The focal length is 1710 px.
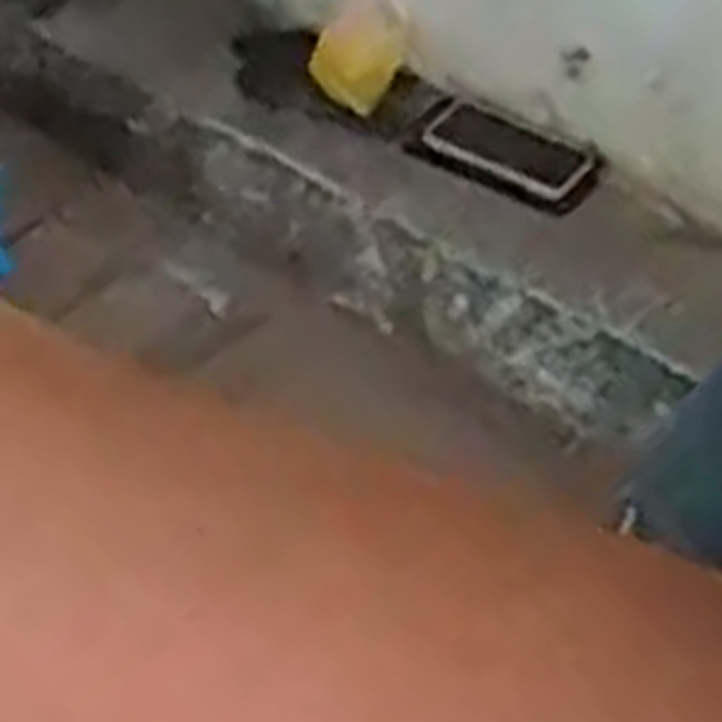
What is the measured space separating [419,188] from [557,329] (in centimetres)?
21.0

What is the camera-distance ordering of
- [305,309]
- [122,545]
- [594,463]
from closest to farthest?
[122,545]
[594,463]
[305,309]

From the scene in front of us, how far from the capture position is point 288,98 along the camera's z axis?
1.753m

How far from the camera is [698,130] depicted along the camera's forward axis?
155.9 centimetres

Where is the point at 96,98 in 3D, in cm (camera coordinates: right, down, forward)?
(-27.5, -27.2, 178.7)

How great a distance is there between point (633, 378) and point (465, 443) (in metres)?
0.156

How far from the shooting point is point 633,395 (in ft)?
4.987

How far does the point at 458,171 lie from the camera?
1.678 meters

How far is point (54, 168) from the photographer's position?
175.9cm

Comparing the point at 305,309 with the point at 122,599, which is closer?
the point at 122,599

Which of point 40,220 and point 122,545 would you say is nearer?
point 122,545

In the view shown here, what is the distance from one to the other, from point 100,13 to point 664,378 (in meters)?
0.723

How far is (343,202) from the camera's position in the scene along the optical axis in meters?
1.685

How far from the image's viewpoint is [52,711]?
164 millimetres

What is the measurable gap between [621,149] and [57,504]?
58.67 inches

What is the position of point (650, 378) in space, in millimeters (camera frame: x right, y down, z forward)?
(249, 17, 1523)

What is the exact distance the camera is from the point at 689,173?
62.02 inches

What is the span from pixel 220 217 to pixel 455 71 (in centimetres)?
26.7

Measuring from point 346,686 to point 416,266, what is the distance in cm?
147.6

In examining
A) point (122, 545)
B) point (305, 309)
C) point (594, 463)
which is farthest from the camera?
point (305, 309)

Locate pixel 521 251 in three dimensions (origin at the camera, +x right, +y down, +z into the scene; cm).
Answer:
(14.6, -9.9, 161.7)

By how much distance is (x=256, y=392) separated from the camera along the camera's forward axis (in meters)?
1.601

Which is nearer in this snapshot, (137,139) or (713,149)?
(713,149)
